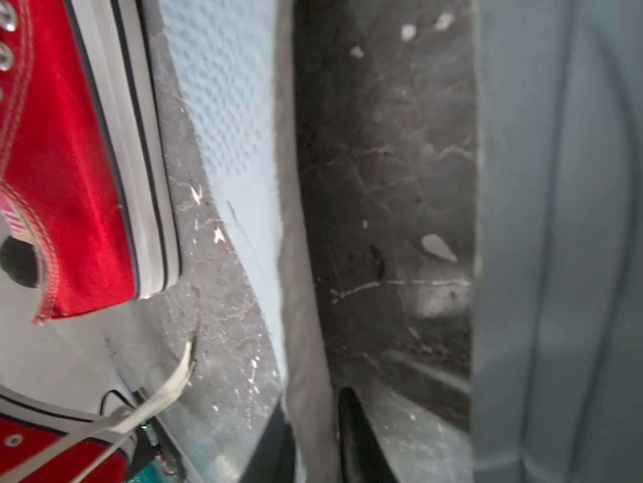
(1) I'm wondering how far the spot at pixel <412, 434> is from the spot at pixel <176, 202>.
1) 10.3 inches
2) 6.5 inches
Solution: 2)
(2) What is the direct line distance between the spot at pixel <551, 424> and the spot at pixel <450, 184>?
1) 4.7 inches
2) 2.2 inches
3) 3.2 inches
4) 1.6 inches
Solution: 2)
(3) What's the camera's distance to the spot at pixel <161, 97>?
1) 5.8 inches
2) 12.5 inches
Solution: 1)
(4) is the spot at pixel <176, 202> nearer to camera compared to the spot at pixel <551, 424>
1) No
2) Yes
Solution: 1)
